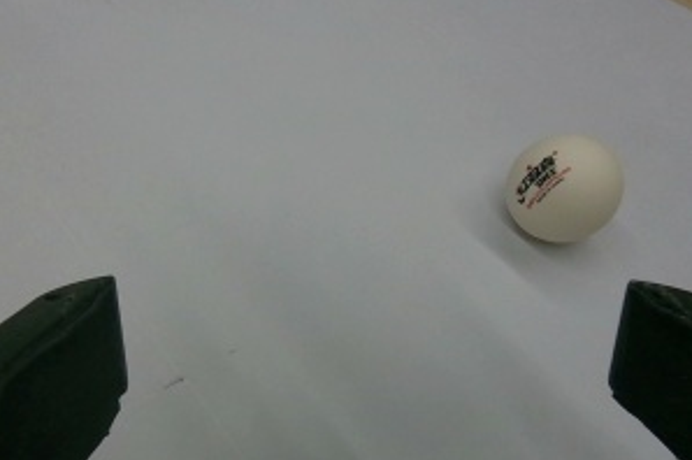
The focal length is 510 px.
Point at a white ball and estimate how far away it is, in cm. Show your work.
Pixel: (565, 173)
Edge pixels: (565, 135), (565, 240)
Size in the image = 240 - 135 = 105 px
Physical size: about 3.7 cm
Depth = focal length * physical size / size in the image = 510 * 3.7 / 105 = 18.0 cm
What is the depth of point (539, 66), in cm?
26.4
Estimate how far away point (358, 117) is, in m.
0.224
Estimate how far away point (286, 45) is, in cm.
24.7
